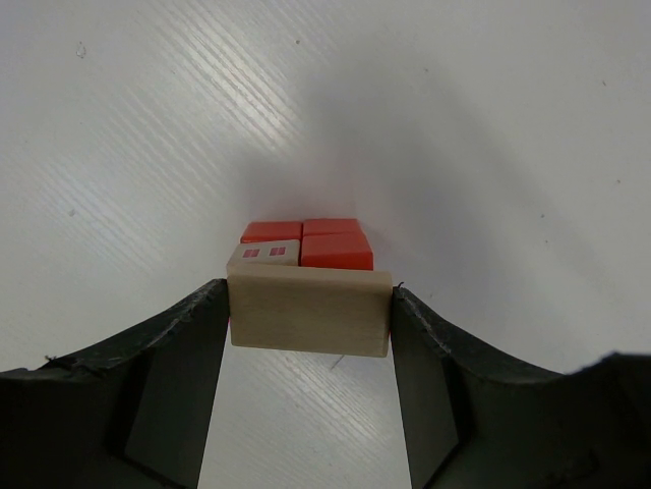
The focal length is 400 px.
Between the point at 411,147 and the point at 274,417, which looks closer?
the point at 411,147

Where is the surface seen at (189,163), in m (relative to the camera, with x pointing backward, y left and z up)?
(-0.209, 0.071, 0.044)

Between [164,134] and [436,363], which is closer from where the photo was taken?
[436,363]

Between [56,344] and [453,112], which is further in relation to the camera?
[56,344]

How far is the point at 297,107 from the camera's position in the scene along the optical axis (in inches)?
7.97

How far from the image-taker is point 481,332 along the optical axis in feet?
0.81

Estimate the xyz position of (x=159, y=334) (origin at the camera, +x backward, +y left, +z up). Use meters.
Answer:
(-0.093, 0.039, -0.020)

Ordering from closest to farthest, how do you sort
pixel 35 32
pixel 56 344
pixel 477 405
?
pixel 477 405
pixel 35 32
pixel 56 344

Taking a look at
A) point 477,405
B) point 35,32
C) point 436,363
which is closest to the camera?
point 477,405

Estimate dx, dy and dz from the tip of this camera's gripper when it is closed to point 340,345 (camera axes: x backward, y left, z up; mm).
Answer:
(-2, -12, -20)

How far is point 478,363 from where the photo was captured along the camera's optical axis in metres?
0.08

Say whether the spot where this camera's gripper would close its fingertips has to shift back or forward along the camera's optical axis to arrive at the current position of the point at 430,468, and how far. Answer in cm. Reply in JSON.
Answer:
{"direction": "back", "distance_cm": 5.9}

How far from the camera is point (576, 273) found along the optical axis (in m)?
0.24

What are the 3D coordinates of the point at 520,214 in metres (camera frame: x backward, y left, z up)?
(-0.224, -0.110, 0.019)

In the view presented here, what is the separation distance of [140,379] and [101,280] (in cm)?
17.6

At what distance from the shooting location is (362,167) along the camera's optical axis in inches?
8.38

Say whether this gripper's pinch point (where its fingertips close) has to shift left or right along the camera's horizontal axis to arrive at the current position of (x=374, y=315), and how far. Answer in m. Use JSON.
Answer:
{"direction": "right", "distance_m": 0.024}

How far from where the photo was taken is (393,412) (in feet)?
0.86

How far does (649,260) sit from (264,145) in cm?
23.4

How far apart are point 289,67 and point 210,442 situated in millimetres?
237

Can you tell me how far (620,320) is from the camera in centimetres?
24.8

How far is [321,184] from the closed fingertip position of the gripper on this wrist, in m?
0.08

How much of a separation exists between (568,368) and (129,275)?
27.9 cm

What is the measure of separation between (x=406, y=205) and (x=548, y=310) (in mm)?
114

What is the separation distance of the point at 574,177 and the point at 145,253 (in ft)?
0.79

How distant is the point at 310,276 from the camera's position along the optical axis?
0.15m

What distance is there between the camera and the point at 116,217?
21.7cm
